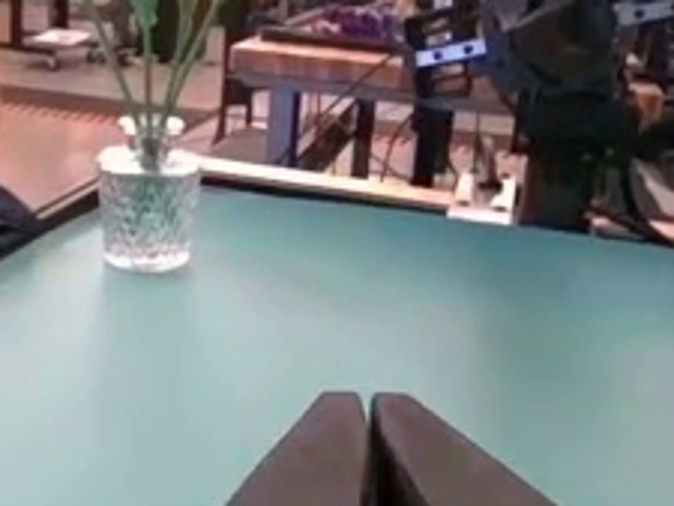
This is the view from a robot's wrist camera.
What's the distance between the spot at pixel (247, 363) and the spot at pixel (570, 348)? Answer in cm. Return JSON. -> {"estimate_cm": 20.0}
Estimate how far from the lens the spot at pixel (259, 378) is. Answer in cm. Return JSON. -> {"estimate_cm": 52.9}
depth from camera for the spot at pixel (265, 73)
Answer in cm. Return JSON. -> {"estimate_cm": 187.3}
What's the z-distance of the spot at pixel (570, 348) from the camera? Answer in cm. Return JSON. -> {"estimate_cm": 59.7}
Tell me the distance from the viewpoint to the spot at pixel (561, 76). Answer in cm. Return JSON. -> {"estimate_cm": 55.7}
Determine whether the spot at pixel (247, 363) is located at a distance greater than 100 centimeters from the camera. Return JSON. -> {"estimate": false}
